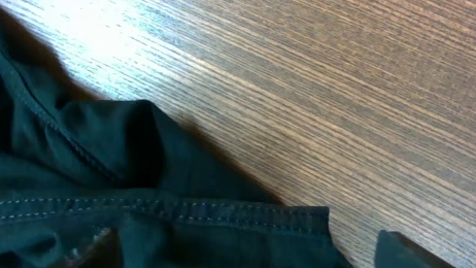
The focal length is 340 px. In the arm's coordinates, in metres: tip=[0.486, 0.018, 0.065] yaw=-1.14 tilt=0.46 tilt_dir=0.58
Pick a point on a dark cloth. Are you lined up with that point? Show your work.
Dark cloth: pixel (57, 166)
Where the gripper would land: (261, 224)
Gap right in the image ~ -0.089 m
Gap up in the image ~ 0.018 m
Image right, in the arm's axes = (cos(yaw), sin(yaw)) = (cos(-1.14), sin(-1.14)) = (0.418, -0.909)
Image up, in the arm's axes = (-sin(yaw), cos(yaw)) = (0.909, 0.418)
Move = gap right * image right + gap up * image up = -0.089 * (0.418, -0.909) + 0.018 * (0.909, 0.418) = (-0.021, 0.088) m
New position = tip + move = (0.486, 0.018) + (-0.021, 0.088) = (0.465, 0.106) m
Distance to move = sqrt((-0.021)**2 + 0.088**2) = 0.090 m
Lined up (within 0.02 m)? 0.090 >= 0.02, so no
